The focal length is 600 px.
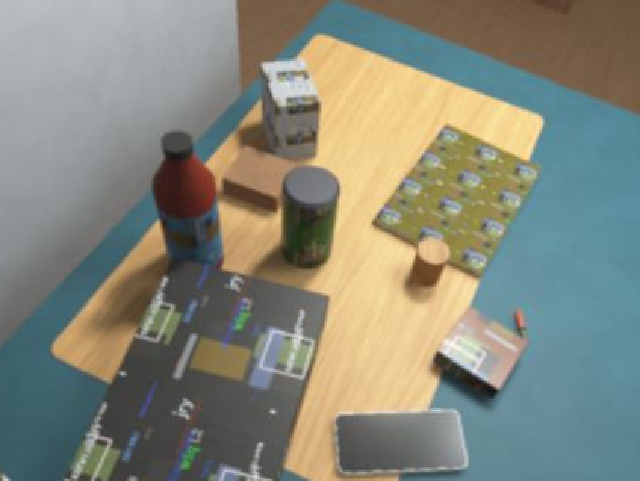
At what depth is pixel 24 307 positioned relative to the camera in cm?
104.2

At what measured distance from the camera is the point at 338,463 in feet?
1.992

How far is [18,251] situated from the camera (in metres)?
0.978

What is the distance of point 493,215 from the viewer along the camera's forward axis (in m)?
0.834

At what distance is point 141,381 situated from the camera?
1.953 ft

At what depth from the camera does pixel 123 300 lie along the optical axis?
72.2 cm

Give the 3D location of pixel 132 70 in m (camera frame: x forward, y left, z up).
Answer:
(1.067, 0.313, 0.281)

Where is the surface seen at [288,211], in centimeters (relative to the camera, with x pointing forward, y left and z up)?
(69.6, 3.5, 3.2)

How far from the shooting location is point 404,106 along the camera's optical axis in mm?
980

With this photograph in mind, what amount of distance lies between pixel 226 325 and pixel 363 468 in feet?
0.684

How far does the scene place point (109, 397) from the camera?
22.97 inches

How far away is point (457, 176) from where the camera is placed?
876mm

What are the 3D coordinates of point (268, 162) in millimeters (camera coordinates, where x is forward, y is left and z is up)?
(836, 68, 103)
